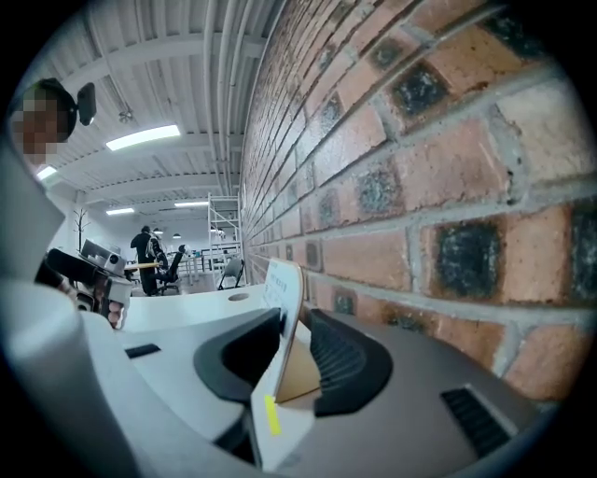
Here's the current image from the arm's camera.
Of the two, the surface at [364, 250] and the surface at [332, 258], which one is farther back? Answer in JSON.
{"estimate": "surface at [332, 258]"}
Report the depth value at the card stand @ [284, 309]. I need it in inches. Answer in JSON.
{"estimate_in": 4.4}
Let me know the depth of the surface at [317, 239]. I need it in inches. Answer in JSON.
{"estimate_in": 8.1}
